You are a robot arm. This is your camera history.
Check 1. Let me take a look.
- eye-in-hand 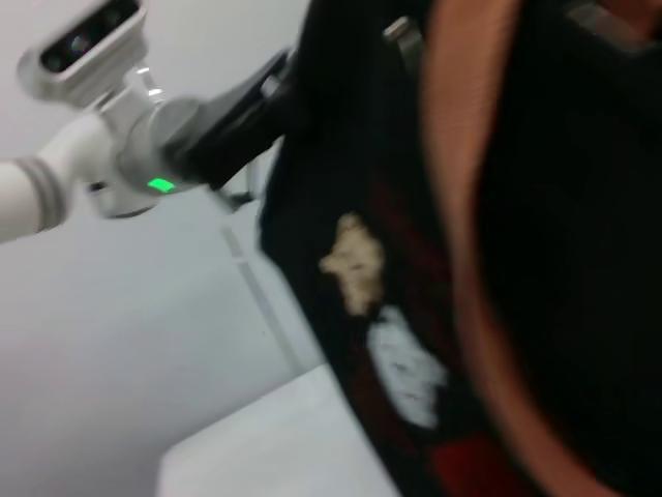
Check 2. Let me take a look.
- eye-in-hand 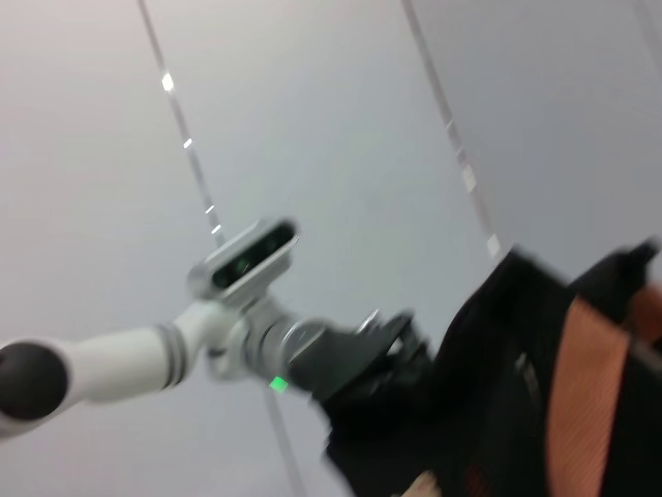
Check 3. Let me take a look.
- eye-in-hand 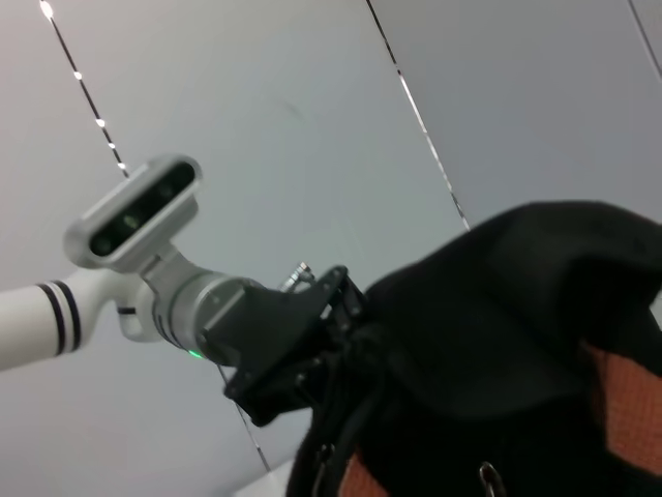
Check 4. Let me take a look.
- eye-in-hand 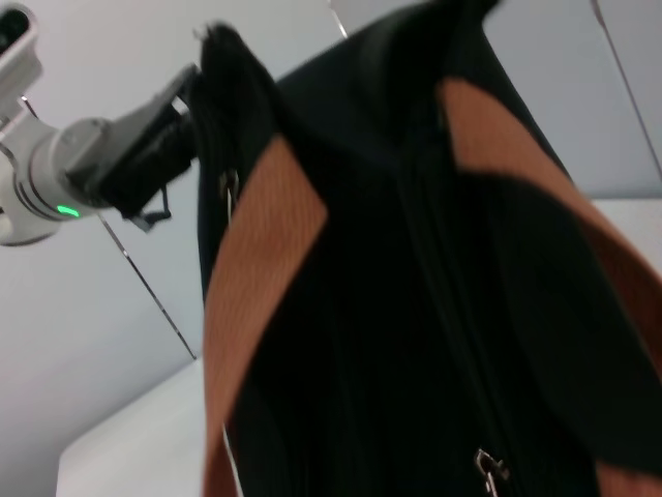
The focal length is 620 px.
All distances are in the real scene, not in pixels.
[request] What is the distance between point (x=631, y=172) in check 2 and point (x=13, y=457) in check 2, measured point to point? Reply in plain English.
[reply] Point (x=631, y=172) in check 2 and point (x=13, y=457) in check 2 are 81.3 cm apart.
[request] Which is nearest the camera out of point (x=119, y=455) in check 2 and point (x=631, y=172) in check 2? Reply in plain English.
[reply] Of point (x=119, y=455) in check 2 and point (x=631, y=172) in check 2, nearest the camera position is point (x=631, y=172) in check 2.
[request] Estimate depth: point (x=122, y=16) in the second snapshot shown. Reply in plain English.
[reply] Measured from the camera, point (x=122, y=16) in the second snapshot shown is 89.4 cm away.
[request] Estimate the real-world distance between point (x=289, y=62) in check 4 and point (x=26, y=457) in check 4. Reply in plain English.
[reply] Point (x=289, y=62) in check 4 and point (x=26, y=457) in check 4 are 60.0 cm apart.
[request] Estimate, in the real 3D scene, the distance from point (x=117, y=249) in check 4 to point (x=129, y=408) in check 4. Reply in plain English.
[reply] The distance from point (x=117, y=249) in check 4 to point (x=129, y=408) in check 4 is 19.9 cm.
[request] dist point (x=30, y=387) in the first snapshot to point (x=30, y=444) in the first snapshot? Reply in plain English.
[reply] The actual distance between point (x=30, y=387) in the first snapshot and point (x=30, y=444) in the first snapshot is close to 6.8 cm.
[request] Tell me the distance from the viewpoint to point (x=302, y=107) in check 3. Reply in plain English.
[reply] The camera is separated from point (x=302, y=107) in check 3 by 85.4 cm.
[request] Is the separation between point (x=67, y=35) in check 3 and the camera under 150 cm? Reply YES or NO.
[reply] YES.
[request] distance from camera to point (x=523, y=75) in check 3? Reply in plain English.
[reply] Point (x=523, y=75) in check 3 is at a depth of 69.9 cm.
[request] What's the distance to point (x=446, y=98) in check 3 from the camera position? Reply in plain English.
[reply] Measured from the camera, point (x=446, y=98) in check 3 is 83.4 cm away.
